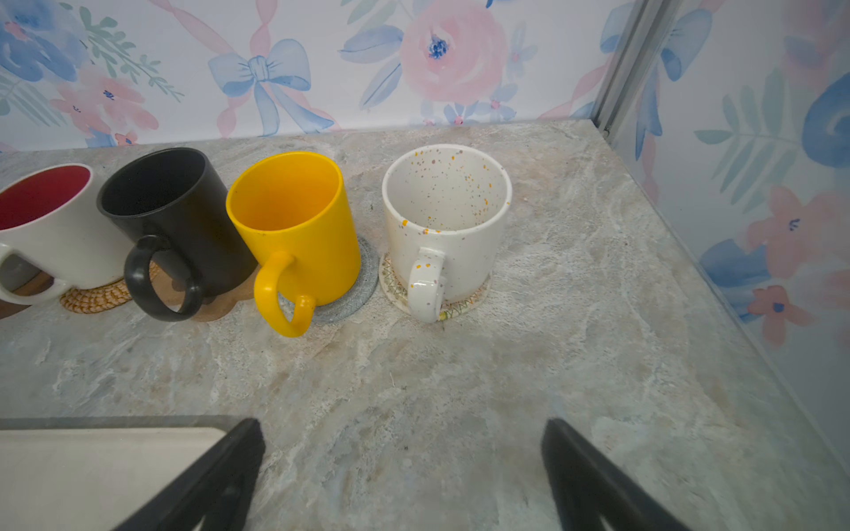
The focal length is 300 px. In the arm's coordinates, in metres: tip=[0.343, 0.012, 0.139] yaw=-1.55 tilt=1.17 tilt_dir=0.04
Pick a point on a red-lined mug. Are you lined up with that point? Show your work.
Red-lined mug: at (50, 230)
Going straight down, the gripper lands at: (411, 485)
Offset right in the image ≈ -0.286 m
Offset up in the image ≈ 0.157 m
Image right, in the arm's axes = (cos(yaw), sin(yaw)) = (cos(-1.55), sin(-1.55)) = (0.021, -1.000)
Image up, in the arm's axes = (-sin(yaw), cos(yaw)) = (1.000, 0.021)
Move = offset right * image right + offset up * image up = -0.286 * (0.021, -1.000) + 0.157 * (1.000, 0.021) = (0.151, 0.289) m
Goal = tip + move = (0.343, 0.012) + (0.151, 0.289) = (0.494, 0.301) m
Length of the move = sqrt(0.151^2 + 0.289^2) = 0.326 m
Lined up (within 0.02 m)? 0.326 >= 0.02, so no
